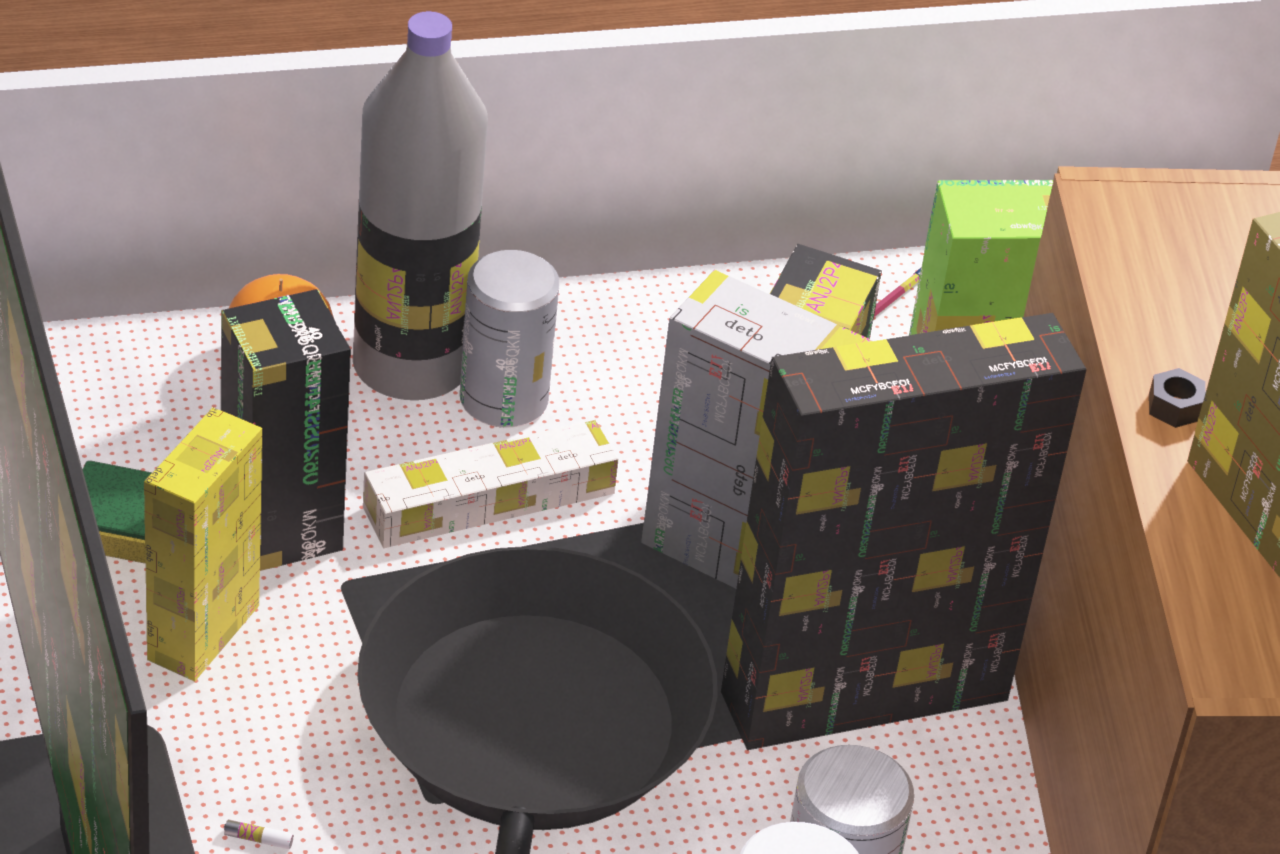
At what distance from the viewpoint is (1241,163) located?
2817mm

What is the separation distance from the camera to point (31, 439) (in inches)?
76.37

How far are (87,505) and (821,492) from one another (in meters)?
0.56

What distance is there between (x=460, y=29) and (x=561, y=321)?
132.3cm

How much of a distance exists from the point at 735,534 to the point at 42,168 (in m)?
0.59

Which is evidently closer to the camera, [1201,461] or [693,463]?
[1201,461]

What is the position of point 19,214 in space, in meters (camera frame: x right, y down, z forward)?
(-0.461, -0.158, 2.565)

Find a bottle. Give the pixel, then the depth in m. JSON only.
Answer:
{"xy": [418, 217], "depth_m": 2.423}

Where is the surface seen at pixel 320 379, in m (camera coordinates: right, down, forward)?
(-0.213, -0.032, 2.301)

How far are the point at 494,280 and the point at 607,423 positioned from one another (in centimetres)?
15.2

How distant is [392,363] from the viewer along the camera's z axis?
8.272 ft

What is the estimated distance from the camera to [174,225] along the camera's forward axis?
2.61 metres

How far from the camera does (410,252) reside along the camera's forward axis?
8.024 ft

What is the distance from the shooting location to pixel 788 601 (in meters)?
2.23

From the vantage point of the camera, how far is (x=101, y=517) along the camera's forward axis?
2.39 metres

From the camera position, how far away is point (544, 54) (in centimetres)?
257.4

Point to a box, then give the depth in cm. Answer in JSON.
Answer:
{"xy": [203, 543], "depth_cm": 224.6}

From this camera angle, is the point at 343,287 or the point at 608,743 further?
the point at 343,287

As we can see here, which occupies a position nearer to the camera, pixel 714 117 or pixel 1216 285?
pixel 1216 285
